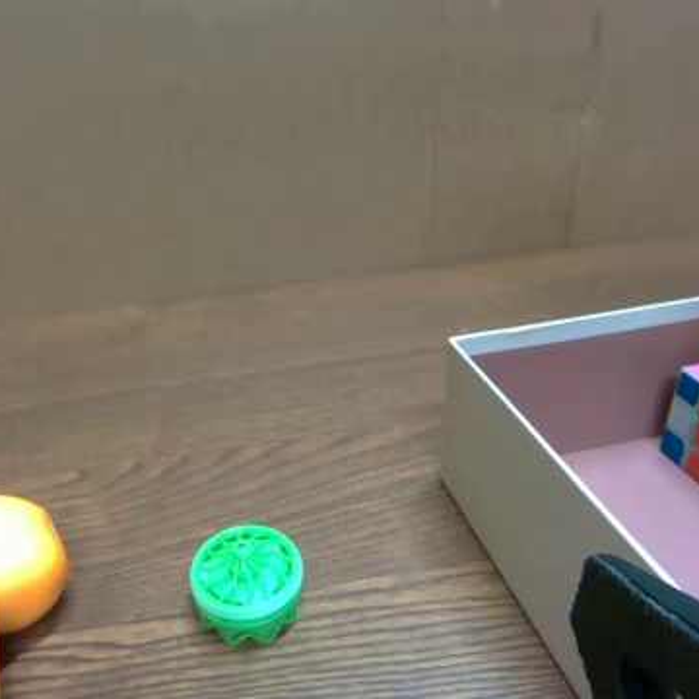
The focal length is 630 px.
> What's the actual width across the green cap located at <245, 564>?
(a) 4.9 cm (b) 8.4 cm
a
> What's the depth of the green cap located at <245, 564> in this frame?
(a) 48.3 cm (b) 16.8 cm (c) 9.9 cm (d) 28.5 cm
d
